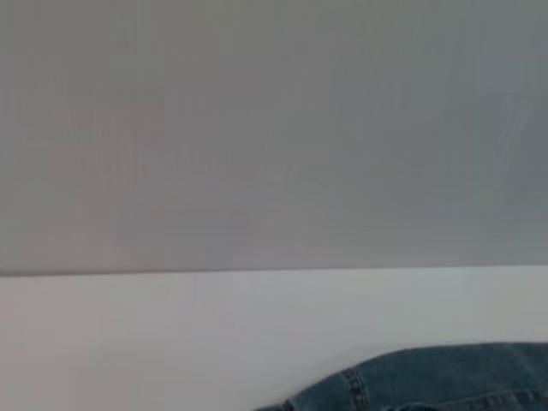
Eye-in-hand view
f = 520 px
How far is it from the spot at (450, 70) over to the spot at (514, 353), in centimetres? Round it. ~22 cm.
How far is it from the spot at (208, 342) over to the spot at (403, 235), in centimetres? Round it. ~18 cm.
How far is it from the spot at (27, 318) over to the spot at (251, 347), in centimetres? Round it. ~16 cm.
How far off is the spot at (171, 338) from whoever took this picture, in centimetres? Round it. ~38 cm.
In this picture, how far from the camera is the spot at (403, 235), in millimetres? ~437 mm.
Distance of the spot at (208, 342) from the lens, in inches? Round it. ~15 in.
